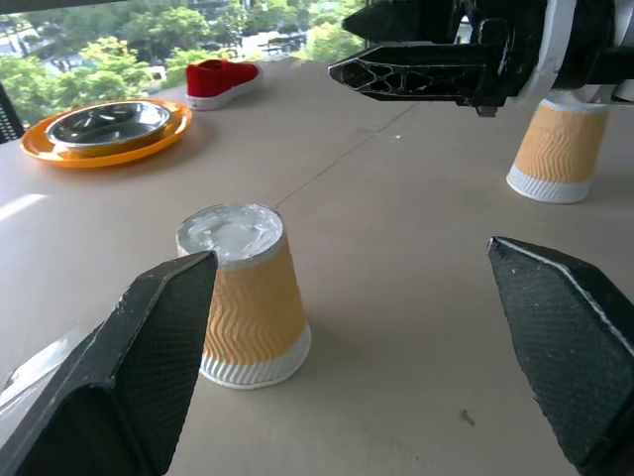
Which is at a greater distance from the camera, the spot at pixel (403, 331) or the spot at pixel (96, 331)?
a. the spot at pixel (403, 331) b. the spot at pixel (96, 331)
a.

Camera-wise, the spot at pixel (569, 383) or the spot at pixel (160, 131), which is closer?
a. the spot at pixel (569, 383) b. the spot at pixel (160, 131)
a.

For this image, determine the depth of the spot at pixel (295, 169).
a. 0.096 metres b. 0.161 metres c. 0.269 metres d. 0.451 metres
d.

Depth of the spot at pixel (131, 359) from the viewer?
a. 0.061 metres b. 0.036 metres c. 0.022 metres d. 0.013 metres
a.

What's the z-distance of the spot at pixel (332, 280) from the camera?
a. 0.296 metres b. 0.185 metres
a.

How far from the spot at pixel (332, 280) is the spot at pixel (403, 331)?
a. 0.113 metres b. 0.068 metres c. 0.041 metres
b.

